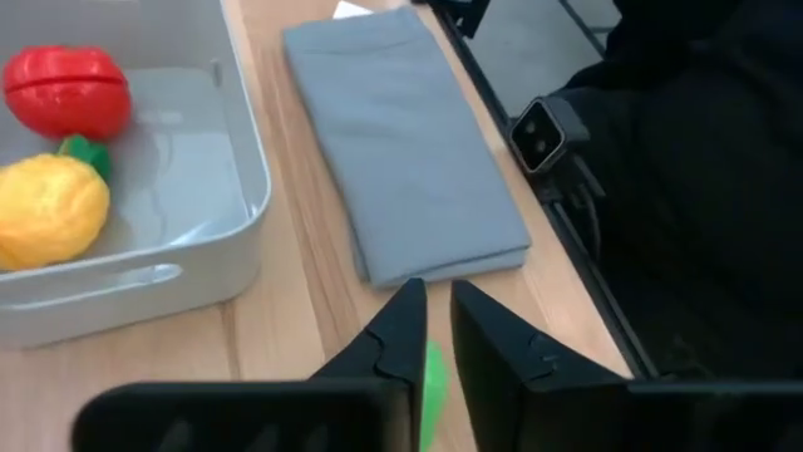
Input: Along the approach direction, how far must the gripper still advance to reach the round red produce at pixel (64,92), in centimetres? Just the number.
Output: 12.2
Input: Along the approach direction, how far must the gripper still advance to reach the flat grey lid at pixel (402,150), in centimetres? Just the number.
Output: 19.5
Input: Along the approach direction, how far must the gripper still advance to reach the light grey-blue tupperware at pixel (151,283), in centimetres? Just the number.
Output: 5.0
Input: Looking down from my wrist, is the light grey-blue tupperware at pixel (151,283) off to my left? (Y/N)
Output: Y
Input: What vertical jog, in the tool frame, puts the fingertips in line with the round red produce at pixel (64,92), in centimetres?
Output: up by 5.1
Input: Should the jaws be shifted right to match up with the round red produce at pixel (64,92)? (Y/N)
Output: N
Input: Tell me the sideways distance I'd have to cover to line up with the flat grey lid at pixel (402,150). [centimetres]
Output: left by 1.3
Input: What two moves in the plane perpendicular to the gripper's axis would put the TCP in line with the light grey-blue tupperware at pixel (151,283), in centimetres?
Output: left by 11.4, then down by 2.1
